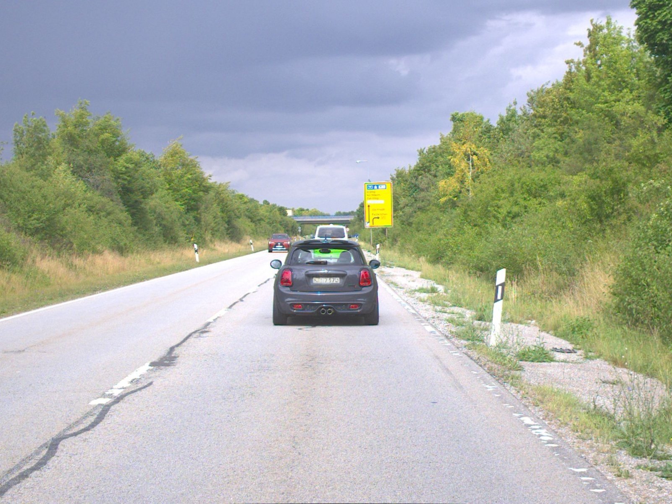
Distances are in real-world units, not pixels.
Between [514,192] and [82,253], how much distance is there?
15876 mm

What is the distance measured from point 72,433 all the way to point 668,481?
453cm

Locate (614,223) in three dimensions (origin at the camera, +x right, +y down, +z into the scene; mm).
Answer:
(6935, -714, 35805)

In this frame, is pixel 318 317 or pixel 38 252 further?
pixel 38 252

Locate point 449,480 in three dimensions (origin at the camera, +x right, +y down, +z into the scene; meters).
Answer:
(0.70, 1.40, 8.85)

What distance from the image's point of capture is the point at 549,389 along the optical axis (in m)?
13.9

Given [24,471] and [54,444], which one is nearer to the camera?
[24,471]

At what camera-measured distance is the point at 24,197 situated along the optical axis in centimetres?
5270

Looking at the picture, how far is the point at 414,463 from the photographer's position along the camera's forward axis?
950cm

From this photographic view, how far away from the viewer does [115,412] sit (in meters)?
12.3

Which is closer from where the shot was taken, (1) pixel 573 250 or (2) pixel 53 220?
(1) pixel 573 250

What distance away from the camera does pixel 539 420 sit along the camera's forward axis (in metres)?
11.6

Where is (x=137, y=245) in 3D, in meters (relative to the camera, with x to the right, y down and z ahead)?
(-9.41, -0.33, 68.43)

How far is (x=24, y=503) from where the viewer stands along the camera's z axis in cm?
805

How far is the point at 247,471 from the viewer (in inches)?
364

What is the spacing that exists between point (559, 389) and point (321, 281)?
28.4 feet

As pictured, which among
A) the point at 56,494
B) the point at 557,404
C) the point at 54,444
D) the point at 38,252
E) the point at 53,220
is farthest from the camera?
the point at 53,220

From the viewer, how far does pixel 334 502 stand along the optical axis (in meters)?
8.08

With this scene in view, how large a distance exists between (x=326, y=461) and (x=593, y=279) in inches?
882

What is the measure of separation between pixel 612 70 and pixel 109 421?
38.2 metres

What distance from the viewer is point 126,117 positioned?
7554cm

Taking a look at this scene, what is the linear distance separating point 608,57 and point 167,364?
3891 centimetres

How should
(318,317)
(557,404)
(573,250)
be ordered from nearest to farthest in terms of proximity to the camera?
(557,404) < (318,317) < (573,250)
